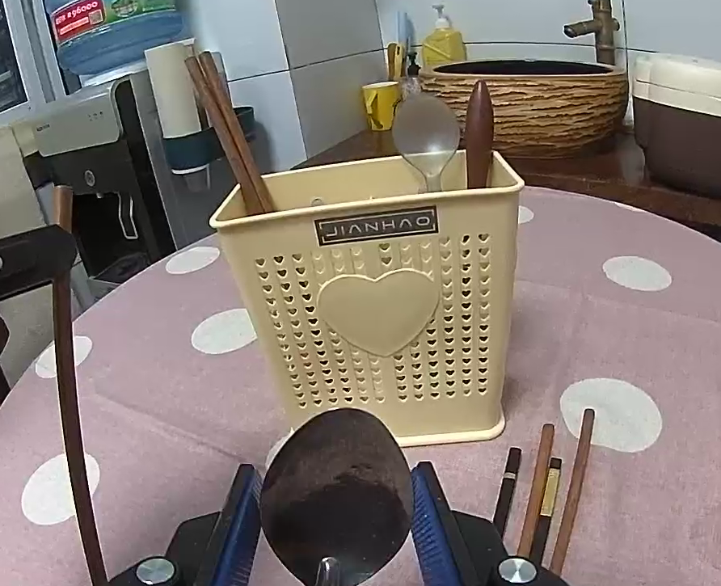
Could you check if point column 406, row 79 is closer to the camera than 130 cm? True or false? True
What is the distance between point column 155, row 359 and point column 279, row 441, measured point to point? 17.1 cm
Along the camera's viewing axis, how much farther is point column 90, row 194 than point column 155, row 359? 51.2 cm
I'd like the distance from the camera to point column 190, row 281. 53.8 cm
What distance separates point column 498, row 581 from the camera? 7.1 cm
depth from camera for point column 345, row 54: 102.1 cm
